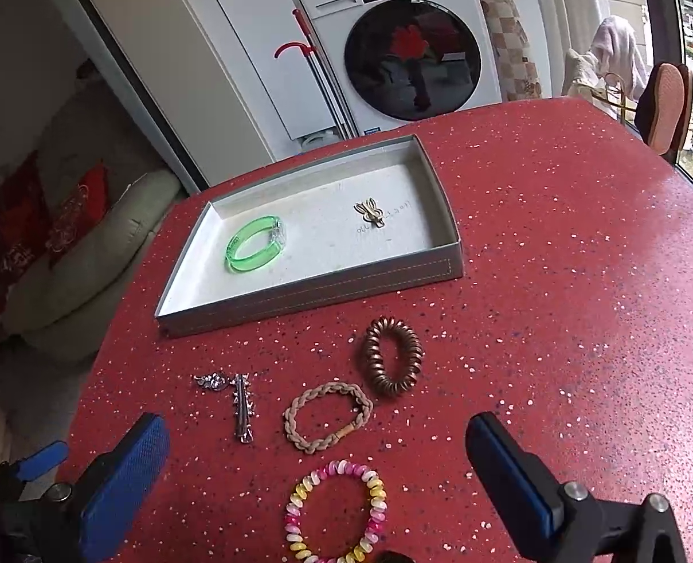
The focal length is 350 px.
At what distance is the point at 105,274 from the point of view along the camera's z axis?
949 mm

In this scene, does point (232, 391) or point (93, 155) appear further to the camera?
point (93, 155)

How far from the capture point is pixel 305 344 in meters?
0.280

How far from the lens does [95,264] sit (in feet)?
3.061

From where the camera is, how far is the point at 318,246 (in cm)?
35.4

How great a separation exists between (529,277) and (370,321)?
0.436ft

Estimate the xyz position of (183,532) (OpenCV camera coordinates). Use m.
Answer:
(-0.117, 0.182, 0.189)

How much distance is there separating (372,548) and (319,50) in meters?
1.210

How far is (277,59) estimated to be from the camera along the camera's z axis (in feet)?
3.653

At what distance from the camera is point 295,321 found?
0.300 metres

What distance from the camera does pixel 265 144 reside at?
3.485 ft

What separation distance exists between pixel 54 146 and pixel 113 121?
45.4cm

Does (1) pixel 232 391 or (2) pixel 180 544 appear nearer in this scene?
(2) pixel 180 544

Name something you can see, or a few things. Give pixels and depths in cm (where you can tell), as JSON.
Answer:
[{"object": "copper spiral hair tie", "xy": [392, 356]}, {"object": "translucent green plastic bangle", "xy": [257, 244]}, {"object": "small gold rabbit-shaped clip", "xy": [370, 212], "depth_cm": 35.7}]

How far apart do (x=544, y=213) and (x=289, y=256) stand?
258 millimetres

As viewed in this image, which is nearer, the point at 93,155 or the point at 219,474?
the point at 219,474

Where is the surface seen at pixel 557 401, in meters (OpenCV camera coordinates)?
(0.133, 0.070, 0.182)

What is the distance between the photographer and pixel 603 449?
15.0 cm
